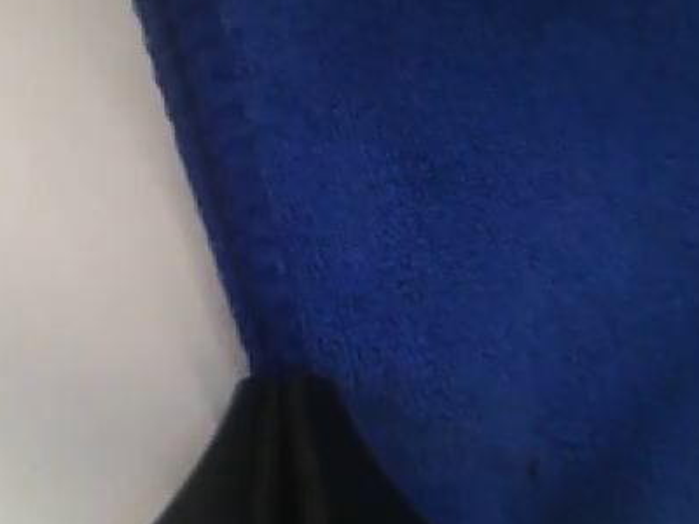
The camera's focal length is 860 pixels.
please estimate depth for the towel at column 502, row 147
121 mm.
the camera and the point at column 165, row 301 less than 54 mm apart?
No.
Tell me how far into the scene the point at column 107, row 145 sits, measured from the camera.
112 mm.
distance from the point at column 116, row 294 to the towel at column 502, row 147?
57 mm.
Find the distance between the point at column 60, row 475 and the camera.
116 mm.
